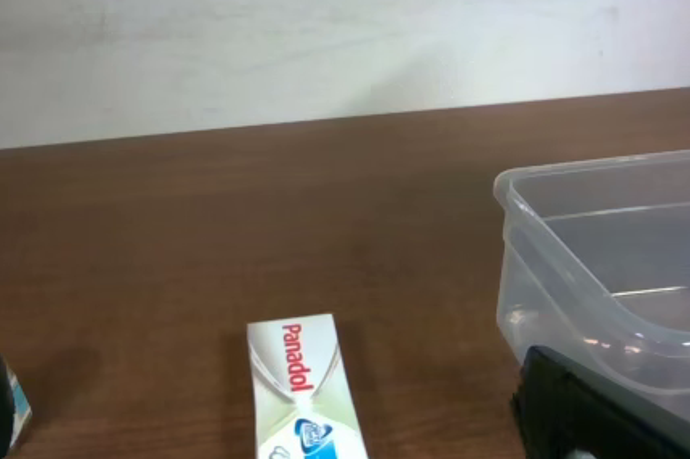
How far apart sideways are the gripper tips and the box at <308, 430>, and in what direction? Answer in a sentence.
The left-right offset of the box at <308, 430> with respect to the end effector is 1.9cm to the right.
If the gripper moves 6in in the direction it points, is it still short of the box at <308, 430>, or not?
nope
